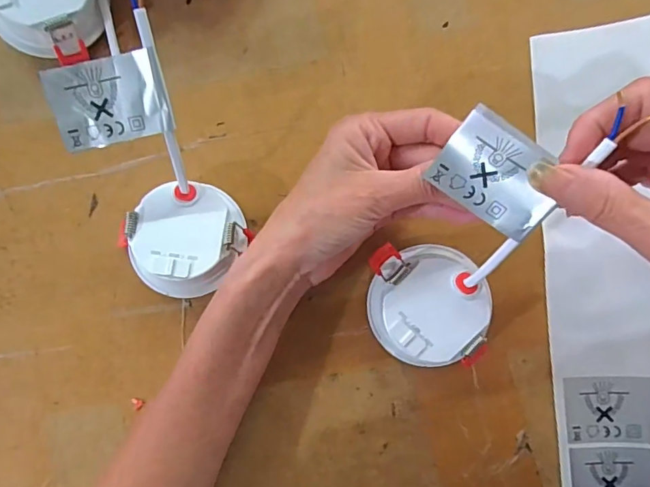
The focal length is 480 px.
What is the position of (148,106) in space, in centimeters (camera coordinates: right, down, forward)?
(-8.9, -6.9, 23.9)

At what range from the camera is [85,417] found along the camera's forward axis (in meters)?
0.299

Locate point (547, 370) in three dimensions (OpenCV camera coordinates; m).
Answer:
(0.137, 0.079, 0.309)

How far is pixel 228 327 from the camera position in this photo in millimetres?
247

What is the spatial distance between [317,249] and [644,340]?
20.8 centimetres

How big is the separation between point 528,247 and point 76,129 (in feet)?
0.882

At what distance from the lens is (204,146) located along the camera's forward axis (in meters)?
0.308

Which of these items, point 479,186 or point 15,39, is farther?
point 15,39

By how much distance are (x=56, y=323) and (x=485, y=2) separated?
0.341 m

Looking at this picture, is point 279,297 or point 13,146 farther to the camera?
point 13,146

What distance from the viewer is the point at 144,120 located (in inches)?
9.51

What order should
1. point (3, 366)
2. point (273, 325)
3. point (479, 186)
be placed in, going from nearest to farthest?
point (479, 186)
point (273, 325)
point (3, 366)

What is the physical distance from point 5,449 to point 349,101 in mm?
313

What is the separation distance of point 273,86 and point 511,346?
22.1 cm

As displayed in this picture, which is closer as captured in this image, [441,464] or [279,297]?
[279,297]

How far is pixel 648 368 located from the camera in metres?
0.300

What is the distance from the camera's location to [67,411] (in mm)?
299

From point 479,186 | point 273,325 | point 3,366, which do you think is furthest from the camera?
point 3,366

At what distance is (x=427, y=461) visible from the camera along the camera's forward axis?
303 mm

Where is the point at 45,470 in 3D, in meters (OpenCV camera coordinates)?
(-0.179, 0.146, 0.294)

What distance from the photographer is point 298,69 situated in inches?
12.22

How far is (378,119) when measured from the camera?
0.838 ft

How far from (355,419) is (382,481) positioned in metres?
0.042
